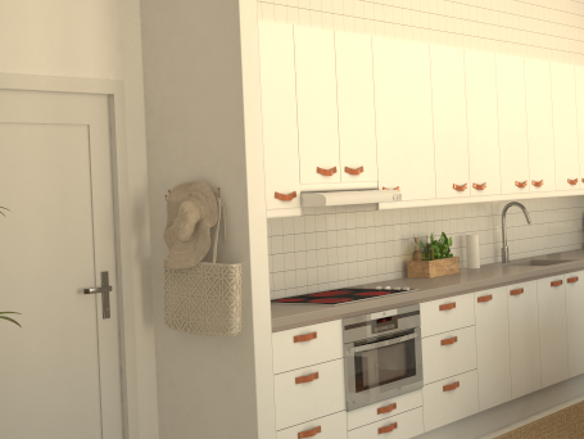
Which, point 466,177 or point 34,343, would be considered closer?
point 34,343

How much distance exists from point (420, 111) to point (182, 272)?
82.3 inches

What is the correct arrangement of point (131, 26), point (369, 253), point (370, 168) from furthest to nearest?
1. point (369, 253)
2. point (370, 168)
3. point (131, 26)

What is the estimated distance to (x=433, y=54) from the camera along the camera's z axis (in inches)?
263

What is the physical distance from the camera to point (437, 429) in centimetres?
631

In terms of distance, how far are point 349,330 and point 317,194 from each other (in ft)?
2.25

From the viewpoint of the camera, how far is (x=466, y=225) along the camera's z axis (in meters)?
7.61

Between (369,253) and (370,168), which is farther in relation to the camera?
(369,253)

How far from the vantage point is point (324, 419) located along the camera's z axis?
5424 mm

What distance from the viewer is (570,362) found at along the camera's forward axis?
7537 millimetres

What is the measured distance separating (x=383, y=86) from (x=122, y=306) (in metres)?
2.01

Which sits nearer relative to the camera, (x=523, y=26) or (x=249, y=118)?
(x=249, y=118)

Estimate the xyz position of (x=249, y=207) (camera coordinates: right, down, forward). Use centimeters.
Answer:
(-18, -5, 495)

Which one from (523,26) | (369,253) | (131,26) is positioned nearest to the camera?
(131,26)

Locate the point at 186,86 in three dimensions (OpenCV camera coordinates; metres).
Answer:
(-0.47, -0.60, 5.14)

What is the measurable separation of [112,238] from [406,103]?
2.07 meters

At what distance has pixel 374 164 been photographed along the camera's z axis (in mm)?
6188

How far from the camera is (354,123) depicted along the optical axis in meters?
6.06

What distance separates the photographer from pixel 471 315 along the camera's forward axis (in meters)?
6.53

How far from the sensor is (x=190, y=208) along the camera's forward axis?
5.03m

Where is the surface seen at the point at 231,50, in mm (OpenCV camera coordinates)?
(-263, -738, 4966)

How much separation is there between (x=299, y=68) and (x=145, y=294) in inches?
53.9

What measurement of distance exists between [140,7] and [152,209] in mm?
945
